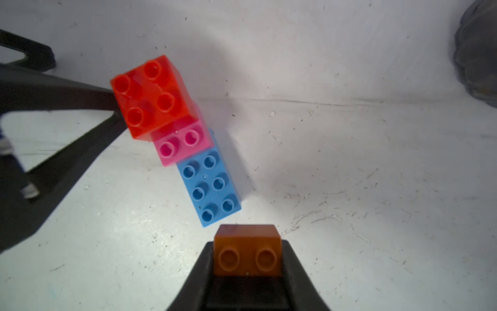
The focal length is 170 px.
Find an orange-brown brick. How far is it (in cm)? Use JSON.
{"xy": [247, 245], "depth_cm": 7.8}
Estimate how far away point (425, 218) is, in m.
0.15
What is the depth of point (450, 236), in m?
0.15
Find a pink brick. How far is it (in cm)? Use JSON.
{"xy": [187, 140], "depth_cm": 10.3}
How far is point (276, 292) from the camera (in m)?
0.07
